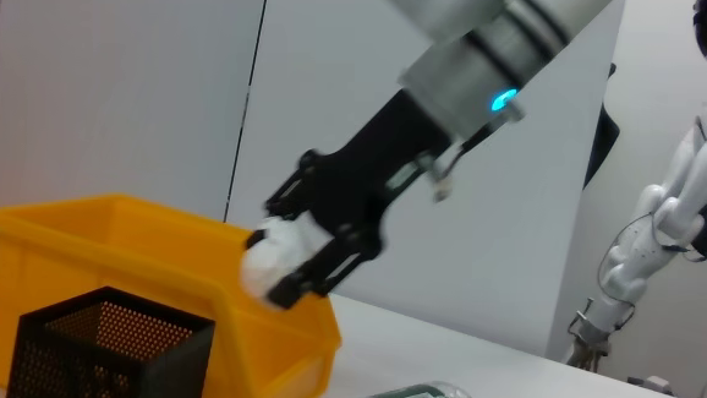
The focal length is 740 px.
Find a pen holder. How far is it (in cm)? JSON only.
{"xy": [109, 375], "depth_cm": 33.6}
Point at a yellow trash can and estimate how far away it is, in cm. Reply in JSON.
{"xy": [146, 265], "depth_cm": 44.1}
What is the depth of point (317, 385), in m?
0.522
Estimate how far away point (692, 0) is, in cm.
228.2
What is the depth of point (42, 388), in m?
0.349
